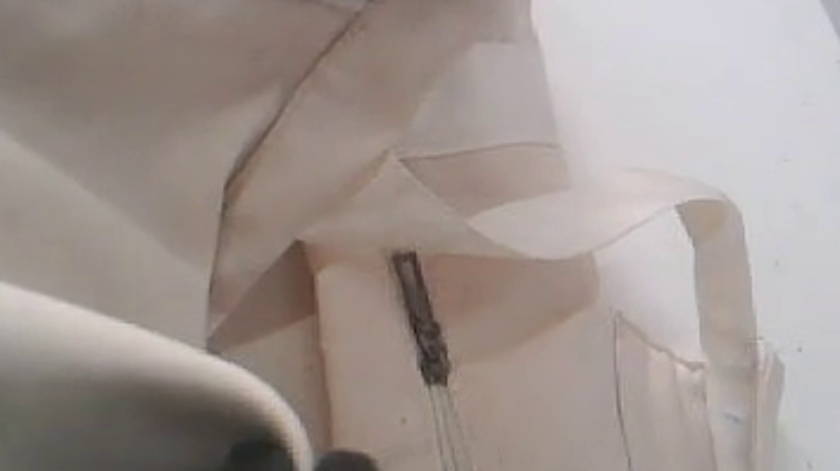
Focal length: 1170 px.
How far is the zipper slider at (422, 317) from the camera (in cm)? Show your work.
True span ~ 4.0 cm
Opposite edges: (405, 253), (441, 386)
Apparent span = sqrt((441 - 405)**2 + (386 - 253)**2) = 138 px
Distance = focal length * true span / apparent span = 1170 * 4.0 / 138 = 33.9 cm
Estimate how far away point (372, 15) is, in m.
0.293
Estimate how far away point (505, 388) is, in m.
0.349
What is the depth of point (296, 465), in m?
0.111
